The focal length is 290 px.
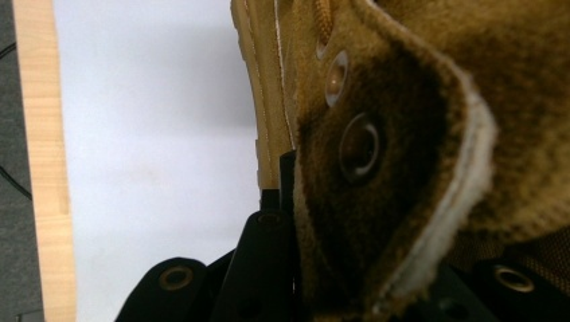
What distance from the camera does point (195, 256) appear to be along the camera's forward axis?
371mm

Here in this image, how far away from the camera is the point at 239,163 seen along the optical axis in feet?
1.203

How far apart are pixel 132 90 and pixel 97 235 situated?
0.178 meters

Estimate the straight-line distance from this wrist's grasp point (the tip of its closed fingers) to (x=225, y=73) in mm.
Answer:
274

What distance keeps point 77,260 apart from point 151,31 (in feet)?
0.938

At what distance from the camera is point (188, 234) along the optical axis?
1.203 feet

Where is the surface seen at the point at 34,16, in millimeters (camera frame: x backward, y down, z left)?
(-318, -159, 275)

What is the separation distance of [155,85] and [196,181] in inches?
4.87

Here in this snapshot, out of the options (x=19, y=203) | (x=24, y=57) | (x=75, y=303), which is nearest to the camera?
(x=24, y=57)

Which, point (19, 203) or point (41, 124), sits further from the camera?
point (19, 203)

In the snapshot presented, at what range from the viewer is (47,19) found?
1.046ft

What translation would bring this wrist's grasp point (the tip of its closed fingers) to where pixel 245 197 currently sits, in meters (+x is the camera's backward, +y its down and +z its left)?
(-0.260, 0.039, 0.060)

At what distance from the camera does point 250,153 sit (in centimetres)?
36.7

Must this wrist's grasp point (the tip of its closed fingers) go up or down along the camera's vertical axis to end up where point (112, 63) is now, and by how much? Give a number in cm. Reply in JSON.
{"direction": "up", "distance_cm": 11.8}

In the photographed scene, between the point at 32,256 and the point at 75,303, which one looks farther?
the point at 32,256

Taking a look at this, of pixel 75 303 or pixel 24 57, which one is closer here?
pixel 24 57

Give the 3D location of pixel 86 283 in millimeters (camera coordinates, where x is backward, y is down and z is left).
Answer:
(-353, 150, 242)

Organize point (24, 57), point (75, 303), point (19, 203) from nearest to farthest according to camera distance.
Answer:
point (24, 57), point (75, 303), point (19, 203)

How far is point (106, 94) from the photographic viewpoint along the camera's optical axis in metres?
0.331

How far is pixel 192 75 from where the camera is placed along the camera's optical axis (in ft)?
1.128

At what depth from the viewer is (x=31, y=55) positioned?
1.069 feet

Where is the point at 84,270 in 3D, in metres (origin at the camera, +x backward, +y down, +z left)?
(-0.350, 0.132, 0.243)

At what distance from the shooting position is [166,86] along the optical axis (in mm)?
340

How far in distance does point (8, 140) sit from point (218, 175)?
90.3 centimetres

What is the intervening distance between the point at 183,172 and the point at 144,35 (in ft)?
0.535

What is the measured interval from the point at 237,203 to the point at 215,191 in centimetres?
3.1
